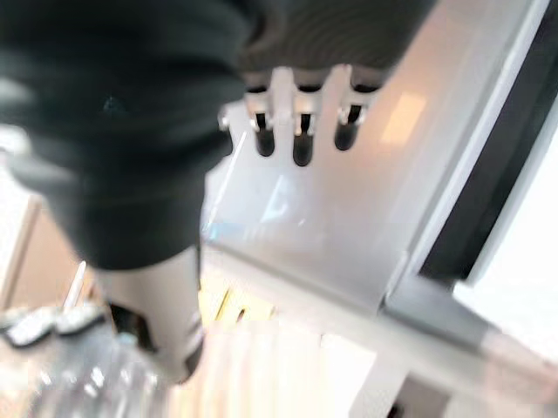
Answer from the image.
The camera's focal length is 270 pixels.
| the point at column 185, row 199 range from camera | 65 millimetres |
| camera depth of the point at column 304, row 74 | 120 millimetres |
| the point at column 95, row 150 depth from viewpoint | 53 millimetres |
